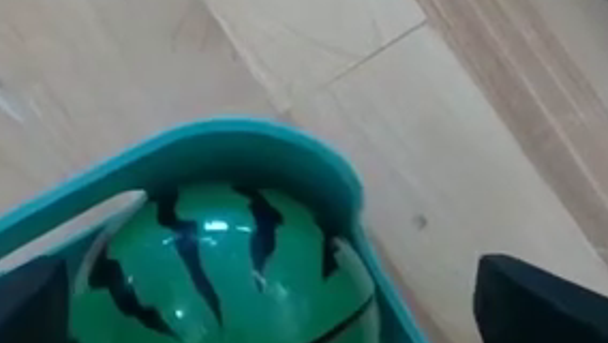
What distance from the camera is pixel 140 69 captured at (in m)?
0.169

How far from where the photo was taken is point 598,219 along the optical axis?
0.565ft

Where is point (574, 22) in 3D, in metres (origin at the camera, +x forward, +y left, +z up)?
(0.178, -0.065, 0.036)

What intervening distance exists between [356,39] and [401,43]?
0.011 m

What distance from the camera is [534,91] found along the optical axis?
0.175 metres

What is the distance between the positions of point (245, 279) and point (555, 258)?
3.71 inches

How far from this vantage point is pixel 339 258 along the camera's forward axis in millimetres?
113

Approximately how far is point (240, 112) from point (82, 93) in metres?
0.040

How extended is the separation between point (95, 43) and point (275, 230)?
0.088 m

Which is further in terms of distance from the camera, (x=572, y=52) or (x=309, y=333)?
(x=572, y=52)

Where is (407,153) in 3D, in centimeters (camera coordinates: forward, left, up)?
(17.1, -2.4, 0.4)

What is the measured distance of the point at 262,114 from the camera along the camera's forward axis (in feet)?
0.558

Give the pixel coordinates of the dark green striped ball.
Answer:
[221,341]

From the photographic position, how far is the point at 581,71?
0.580 feet

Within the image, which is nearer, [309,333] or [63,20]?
[309,333]

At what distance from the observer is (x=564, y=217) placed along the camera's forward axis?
0.563ft

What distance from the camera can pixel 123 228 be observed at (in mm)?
110
